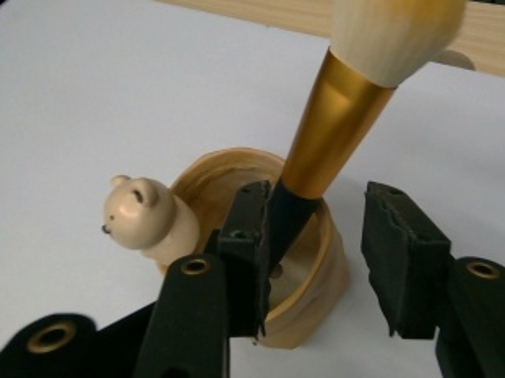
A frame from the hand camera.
Q: Which way would a fan aimed from the cup at the bear push the air, right or left as seen by the camera?
A: left
Q: Sweeping across the picture rightward, which of the bear or the cup gets touched first?
A: the bear
